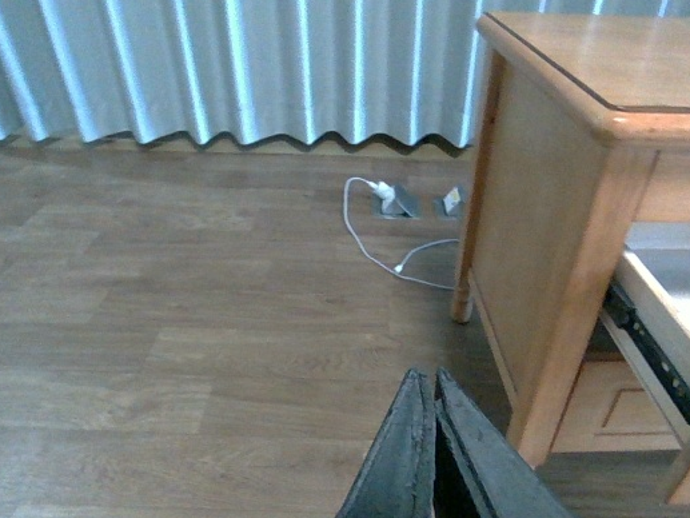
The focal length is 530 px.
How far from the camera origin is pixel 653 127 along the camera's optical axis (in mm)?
357

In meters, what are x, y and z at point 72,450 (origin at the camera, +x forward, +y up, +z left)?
(0.739, -0.267, 0.379)

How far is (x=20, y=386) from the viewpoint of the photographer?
2.766ft

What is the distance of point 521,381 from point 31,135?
5.200 feet

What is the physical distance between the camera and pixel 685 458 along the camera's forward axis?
0.341 metres

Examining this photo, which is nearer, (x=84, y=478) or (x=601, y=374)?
(x=601, y=374)

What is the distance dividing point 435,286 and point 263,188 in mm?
585

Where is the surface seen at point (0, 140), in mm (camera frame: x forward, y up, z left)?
(1641, 350, 1025)

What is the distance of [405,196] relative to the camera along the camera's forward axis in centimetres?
137.0

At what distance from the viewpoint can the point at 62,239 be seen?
121.1 cm

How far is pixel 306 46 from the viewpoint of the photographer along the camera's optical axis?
1438 mm

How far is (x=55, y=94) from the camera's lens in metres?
1.566

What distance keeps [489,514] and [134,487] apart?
741mm

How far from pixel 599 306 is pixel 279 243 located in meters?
0.827

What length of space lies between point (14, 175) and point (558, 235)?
4.950 feet

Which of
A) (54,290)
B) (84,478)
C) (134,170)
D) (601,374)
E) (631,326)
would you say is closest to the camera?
(631,326)

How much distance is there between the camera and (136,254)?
115.9 cm

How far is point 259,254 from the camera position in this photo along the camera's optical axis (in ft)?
3.802

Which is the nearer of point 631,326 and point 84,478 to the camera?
point 631,326

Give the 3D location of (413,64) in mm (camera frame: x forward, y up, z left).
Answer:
(1460, 524, -185)

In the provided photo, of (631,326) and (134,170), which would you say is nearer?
(631,326)

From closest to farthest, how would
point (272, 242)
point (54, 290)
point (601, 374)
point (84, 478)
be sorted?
point (601, 374)
point (84, 478)
point (54, 290)
point (272, 242)

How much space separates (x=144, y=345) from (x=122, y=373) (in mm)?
70
